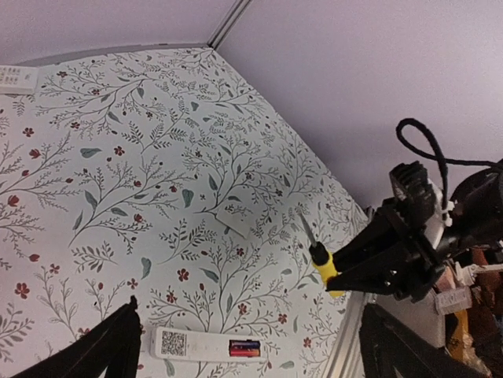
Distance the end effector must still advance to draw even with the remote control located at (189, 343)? The remote control located at (189, 343): 9.4 cm.
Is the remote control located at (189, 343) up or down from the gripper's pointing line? The gripper should go down.
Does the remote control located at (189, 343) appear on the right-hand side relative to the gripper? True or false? false
